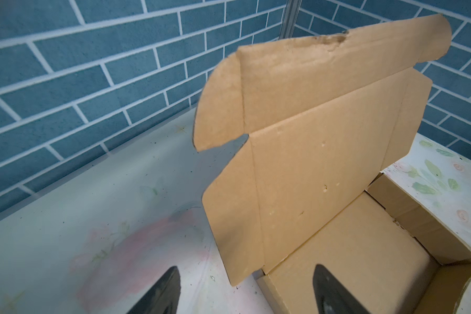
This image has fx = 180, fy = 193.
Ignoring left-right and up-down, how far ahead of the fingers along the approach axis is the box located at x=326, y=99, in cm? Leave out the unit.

9.7

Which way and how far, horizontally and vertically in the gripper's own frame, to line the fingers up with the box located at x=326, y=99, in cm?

right 7.1, then up 7.2

